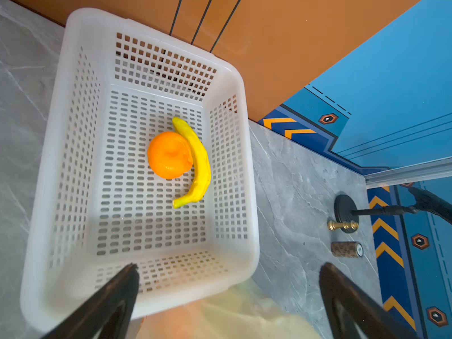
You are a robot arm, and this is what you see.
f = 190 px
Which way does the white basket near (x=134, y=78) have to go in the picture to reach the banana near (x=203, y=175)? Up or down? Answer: Down
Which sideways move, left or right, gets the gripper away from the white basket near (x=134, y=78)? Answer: Right
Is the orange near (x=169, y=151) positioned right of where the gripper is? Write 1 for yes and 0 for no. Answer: 0
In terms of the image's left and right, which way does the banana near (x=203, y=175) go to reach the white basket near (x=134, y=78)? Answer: Left
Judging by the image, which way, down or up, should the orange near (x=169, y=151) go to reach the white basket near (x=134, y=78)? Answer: Up
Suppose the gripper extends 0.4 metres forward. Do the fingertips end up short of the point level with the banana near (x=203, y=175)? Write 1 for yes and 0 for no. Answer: 0
